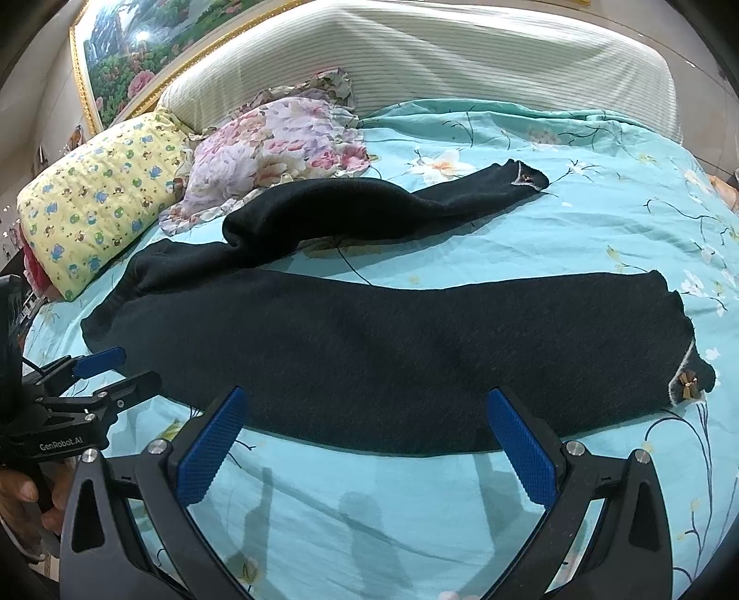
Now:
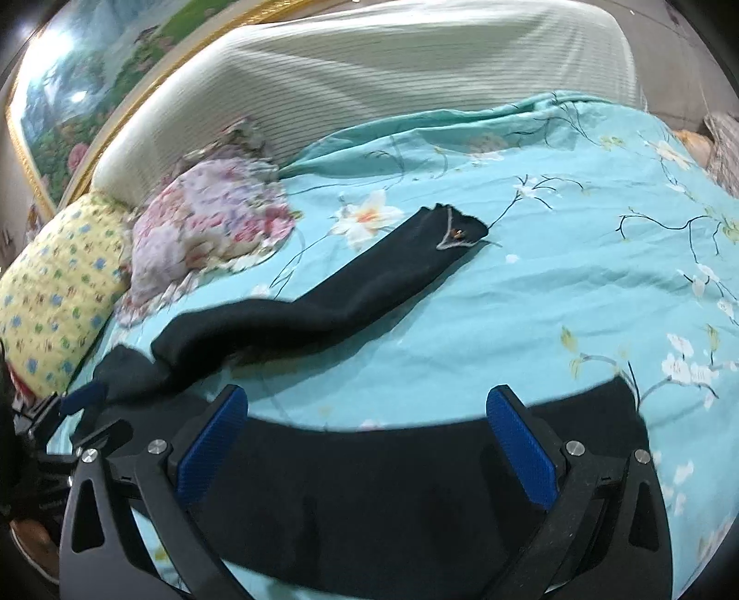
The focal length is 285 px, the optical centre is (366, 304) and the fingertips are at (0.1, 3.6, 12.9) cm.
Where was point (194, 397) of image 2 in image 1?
[261, 271]
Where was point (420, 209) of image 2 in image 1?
[492, 164]
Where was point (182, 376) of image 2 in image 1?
[255, 248]
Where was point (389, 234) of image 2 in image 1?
[466, 176]
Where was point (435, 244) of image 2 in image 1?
[509, 182]
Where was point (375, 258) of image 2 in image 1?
[458, 185]
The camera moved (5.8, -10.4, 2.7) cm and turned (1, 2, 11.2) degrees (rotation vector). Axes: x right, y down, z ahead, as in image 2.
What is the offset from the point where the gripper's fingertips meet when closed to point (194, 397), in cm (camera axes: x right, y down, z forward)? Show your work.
In image 1: (261, 271)
Lens distortion: too large to triangulate
Estimated depth ≈ 24.8 cm
Right of the camera ≈ -18.2 cm
Down from the camera ≈ 9.8 cm
From the fingertips = (right, down, depth) - fingertips = (-18.2, 9.8, 24.8) - (0.1, 3.6, 12.9) = (-18.3, 6.2, 11.9) cm
If I closed now, would that point be between the fingertips? no
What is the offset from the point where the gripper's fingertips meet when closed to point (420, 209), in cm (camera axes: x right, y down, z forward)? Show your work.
In image 1: (492, 164)
Lens distortion: too large to triangulate
Estimated depth ≈ 31.1 cm
Right of the camera ≈ 6.2 cm
Down from the camera ≈ -10.9 cm
From the fingertips = (right, down, depth) - fingertips = (6.2, -10.9, 31.1) - (0.1, 3.6, 12.9) = (6.1, -14.5, 18.2) cm
If I closed now, would that point be between the fingertips? no
